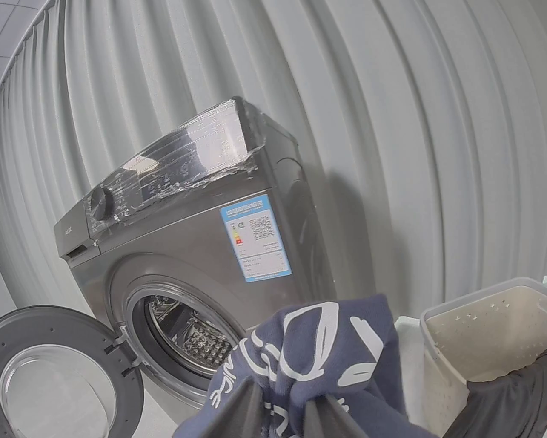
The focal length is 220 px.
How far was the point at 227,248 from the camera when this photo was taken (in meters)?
0.303

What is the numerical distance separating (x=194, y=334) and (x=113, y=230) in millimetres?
471

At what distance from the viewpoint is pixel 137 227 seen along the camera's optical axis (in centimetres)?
33.8

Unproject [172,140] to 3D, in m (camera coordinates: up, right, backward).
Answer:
(0.114, -0.141, -0.294)

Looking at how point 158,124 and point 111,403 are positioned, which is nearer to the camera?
point 111,403

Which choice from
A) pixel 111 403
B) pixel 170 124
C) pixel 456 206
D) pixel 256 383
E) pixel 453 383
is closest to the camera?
pixel 256 383

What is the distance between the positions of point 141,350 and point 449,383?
0.695 metres

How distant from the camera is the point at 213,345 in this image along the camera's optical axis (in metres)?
0.610

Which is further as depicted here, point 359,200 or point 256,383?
point 359,200

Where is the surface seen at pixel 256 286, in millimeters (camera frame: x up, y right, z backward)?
(-96, -25, -305)

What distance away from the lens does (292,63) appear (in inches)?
29.99

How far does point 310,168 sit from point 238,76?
45.4 cm

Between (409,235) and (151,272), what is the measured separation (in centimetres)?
84.8

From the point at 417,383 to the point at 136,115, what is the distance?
1544mm

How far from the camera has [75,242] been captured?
0.397m

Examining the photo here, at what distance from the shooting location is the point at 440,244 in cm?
69.8

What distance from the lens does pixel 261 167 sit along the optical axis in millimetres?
272

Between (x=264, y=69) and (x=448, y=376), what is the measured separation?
98.6 centimetres

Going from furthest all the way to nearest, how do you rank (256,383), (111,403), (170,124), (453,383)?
(170,124), (111,403), (453,383), (256,383)

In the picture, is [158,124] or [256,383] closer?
[256,383]

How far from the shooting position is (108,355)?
397 mm

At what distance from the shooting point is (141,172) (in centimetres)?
31.5

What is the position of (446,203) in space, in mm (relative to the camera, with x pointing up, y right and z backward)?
(85, 653, -716)
